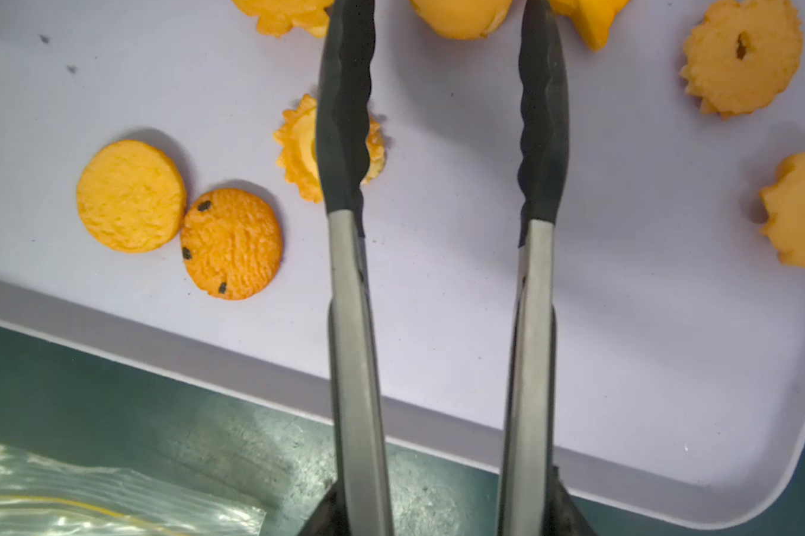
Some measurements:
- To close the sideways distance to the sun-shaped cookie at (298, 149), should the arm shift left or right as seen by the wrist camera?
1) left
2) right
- 1) left
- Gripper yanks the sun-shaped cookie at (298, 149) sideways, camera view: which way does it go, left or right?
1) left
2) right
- 2) right
